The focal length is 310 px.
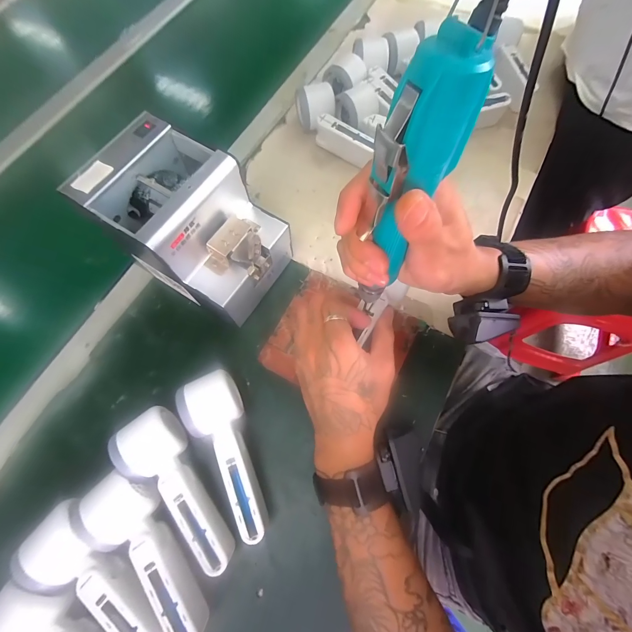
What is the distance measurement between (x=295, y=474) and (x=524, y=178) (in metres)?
0.524

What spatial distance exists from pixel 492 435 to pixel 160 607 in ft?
1.323

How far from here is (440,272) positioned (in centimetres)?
22.1

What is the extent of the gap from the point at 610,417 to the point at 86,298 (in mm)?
1072

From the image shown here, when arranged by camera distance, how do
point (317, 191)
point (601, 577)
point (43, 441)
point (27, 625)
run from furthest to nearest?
point (317, 191) → point (43, 441) → point (27, 625) → point (601, 577)

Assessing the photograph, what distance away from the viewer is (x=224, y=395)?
33.2cm

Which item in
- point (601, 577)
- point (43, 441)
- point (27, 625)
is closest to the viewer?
point (601, 577)

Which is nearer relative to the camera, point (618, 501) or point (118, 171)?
point (618, 501)

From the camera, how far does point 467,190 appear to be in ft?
1.465

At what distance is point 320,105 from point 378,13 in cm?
32.3

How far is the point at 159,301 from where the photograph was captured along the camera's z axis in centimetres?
40.0

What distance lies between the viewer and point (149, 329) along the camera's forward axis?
0.390 meters

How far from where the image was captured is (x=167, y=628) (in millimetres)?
261

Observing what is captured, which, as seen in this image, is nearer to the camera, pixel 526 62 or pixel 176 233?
pixel 176 233

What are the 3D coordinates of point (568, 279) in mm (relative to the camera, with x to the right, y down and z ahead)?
(234, -34, 287)

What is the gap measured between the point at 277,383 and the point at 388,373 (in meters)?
0.153

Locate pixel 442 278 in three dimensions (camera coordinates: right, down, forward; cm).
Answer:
(9.2, -2.7, 22.6)

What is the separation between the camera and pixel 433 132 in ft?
0.474

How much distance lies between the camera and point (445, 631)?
0.791 ft

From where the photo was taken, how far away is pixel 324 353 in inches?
10.49

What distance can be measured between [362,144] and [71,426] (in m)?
0.509

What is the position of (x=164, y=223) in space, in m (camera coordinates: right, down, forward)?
(-0.137, -0.084, 0.279)
